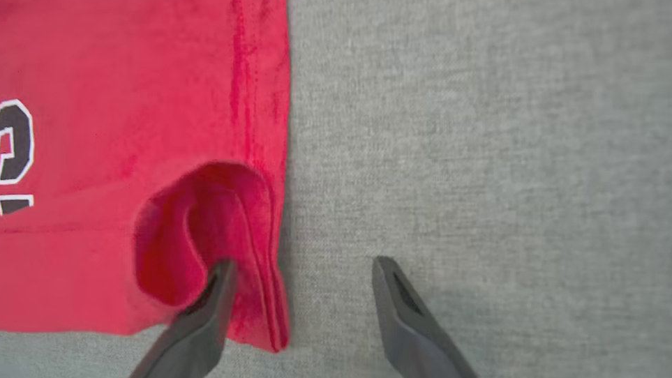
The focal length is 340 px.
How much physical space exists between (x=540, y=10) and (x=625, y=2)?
0.067 ft

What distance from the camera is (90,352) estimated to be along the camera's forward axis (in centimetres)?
14.5

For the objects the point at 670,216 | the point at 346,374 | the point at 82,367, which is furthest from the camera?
the point at 82,367

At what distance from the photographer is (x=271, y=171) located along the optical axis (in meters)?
0.118

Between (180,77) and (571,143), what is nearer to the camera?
(571,143)

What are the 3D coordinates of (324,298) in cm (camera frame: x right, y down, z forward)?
(-0.4, 3.8, 11.8)

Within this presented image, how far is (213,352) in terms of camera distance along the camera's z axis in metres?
0.076

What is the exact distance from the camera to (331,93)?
12.0cm

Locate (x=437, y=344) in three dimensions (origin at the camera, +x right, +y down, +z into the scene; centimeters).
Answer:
(2.1, 3.3, 7.4)

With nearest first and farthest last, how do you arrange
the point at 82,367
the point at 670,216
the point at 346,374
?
the point at 670,216, the point at 346,374, the point at 82,367

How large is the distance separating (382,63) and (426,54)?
0.014 metres

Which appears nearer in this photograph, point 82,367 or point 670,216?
point 670,216

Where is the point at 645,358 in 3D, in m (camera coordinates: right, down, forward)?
(0.081, 0.045, 0.094)

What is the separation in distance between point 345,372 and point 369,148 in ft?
0.249

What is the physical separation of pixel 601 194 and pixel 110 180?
171 millimetres

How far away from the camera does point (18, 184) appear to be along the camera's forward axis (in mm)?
152

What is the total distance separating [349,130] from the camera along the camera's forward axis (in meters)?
0.118

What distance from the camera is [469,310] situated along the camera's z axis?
106 mm

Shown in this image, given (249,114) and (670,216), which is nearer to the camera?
(670,216)

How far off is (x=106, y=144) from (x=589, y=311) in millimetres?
180

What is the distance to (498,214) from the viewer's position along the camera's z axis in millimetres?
104

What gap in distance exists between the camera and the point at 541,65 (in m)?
0.105

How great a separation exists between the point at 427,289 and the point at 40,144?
0.182 m
